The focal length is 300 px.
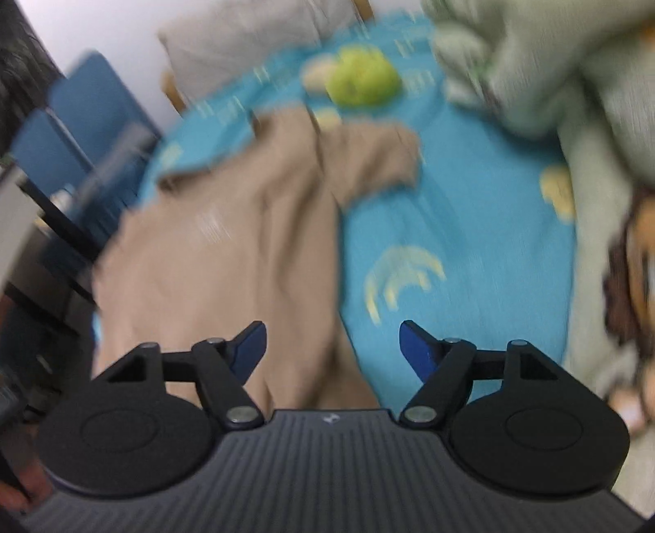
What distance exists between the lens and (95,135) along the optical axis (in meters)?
0.990

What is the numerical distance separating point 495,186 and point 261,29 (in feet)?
2.969

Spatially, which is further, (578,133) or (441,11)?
(441,11)

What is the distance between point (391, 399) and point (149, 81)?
1.394 meters

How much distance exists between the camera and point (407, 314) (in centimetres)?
22.5

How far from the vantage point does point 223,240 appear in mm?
342

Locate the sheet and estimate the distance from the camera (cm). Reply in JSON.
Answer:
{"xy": [450, 213], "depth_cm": 28.1}

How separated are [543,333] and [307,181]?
10.45 inches

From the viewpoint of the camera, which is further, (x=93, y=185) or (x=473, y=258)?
(x=93, y=185)

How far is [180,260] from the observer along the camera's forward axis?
0.362 meters

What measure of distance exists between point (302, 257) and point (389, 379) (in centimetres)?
13.2

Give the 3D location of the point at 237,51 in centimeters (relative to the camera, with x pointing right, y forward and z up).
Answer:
(-31.0, 78.8, 66.1)

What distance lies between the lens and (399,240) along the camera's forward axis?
27.4 cm

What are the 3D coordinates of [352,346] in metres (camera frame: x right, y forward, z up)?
(0.014, 0.224, -0.069)

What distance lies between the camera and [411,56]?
0.527 m

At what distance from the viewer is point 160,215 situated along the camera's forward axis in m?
0.439

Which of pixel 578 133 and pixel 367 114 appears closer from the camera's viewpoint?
pixel 578 133

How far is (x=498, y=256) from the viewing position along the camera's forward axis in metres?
0.229
